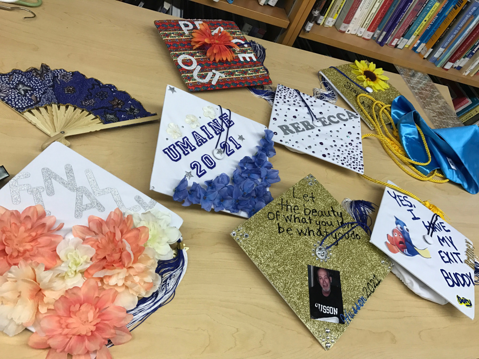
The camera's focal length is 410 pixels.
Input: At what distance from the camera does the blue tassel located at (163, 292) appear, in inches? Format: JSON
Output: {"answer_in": 22.9}
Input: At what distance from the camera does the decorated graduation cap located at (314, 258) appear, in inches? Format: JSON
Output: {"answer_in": 25.7}
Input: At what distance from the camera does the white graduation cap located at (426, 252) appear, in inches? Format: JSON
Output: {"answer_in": 28.0}
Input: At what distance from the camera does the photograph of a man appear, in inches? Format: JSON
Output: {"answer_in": 24.7}
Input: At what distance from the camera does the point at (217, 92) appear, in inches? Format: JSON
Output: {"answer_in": 33.6}
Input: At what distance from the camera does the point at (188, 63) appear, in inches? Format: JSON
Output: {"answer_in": 33.1}
